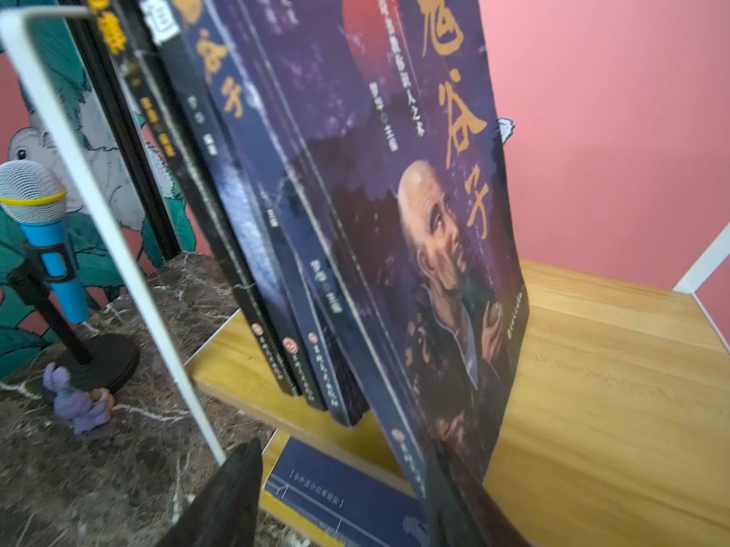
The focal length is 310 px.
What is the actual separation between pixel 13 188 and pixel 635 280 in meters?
0.674

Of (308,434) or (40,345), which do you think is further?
(40,345)

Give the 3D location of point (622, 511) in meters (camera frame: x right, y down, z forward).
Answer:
(0.104, 0.090, 0.130)

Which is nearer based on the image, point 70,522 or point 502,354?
point 502,354

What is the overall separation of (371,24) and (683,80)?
0.362 metres

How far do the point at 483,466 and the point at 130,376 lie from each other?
465mm

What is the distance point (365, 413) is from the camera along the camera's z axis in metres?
0.152

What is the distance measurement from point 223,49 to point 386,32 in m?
0.067

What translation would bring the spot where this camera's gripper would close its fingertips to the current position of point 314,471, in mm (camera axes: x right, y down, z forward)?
(-35, 105, 163)

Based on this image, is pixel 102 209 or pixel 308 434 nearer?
pixel 102 209

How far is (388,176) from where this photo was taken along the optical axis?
4.14 inches

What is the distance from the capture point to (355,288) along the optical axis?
86 millimetres

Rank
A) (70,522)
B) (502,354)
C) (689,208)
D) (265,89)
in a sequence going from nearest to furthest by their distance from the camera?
(265,89), (502,354), (70,522), (689,208)

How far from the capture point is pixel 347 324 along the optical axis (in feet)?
0.286

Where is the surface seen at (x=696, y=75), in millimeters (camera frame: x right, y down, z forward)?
(292, -165, 307)

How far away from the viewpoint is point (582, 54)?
0.321m

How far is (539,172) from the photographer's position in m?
0.381

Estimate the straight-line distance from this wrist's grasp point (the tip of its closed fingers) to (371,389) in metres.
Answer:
0.023

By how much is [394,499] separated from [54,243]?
15.96 inches

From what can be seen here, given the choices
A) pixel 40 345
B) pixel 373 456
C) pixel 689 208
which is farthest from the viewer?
pixel 40 345

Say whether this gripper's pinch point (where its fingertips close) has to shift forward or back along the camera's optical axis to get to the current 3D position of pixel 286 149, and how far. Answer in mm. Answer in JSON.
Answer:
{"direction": "back", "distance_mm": 19}

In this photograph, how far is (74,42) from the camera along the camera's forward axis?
449 millimetres

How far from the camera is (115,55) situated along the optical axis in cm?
9.2

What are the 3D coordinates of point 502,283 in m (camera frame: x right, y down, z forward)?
(0.076, 0.006, 0.180)

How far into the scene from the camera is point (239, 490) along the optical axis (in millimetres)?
69

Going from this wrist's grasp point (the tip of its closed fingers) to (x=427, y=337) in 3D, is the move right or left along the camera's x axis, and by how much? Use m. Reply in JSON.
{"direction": "right", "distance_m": 0.031}

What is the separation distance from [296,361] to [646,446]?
0.167m
